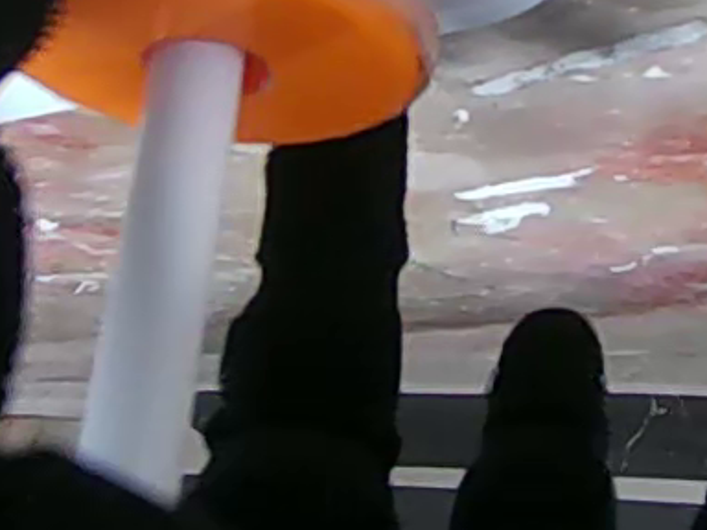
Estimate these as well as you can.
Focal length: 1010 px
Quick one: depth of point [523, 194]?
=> Approximately 25.5 cm
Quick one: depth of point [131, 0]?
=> Approximately 10.7 cm
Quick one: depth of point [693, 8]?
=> Approximately 15.2 cm
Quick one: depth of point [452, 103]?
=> Approximately 19.8 cm
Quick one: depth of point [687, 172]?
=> Approximately 23.1 cm
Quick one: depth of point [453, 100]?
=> Approximately 19.5 cm
